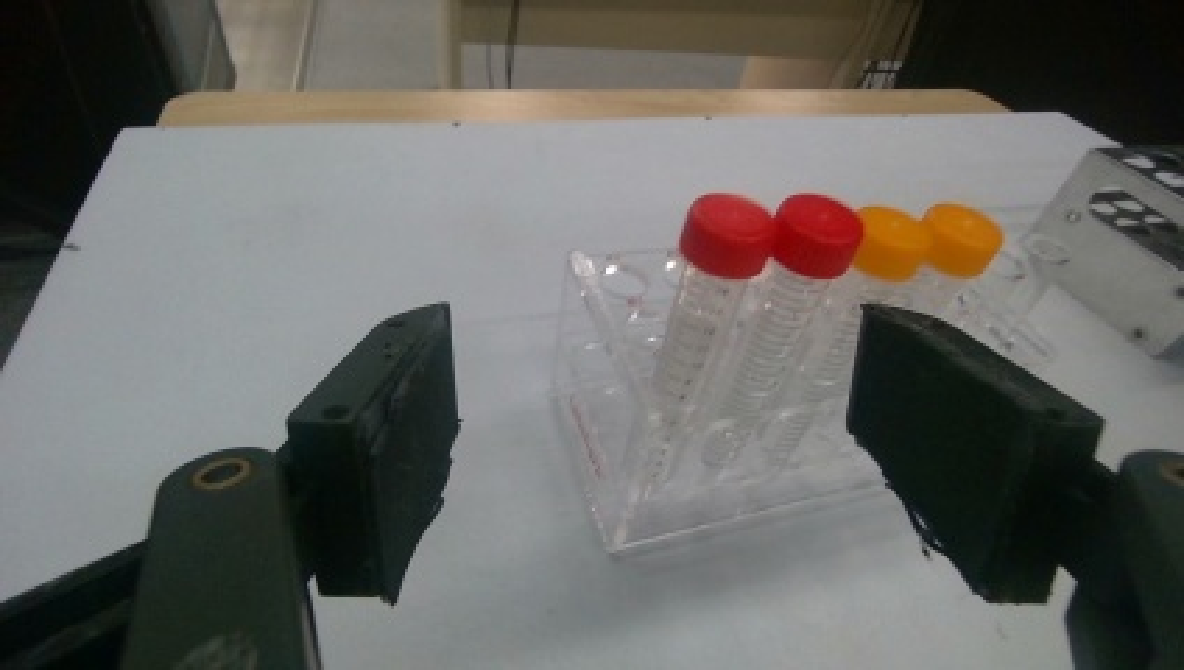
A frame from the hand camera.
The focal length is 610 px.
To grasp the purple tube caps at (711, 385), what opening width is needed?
no purple tube caps in view
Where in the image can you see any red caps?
(769, 235)
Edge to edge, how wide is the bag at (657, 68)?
no bag visible
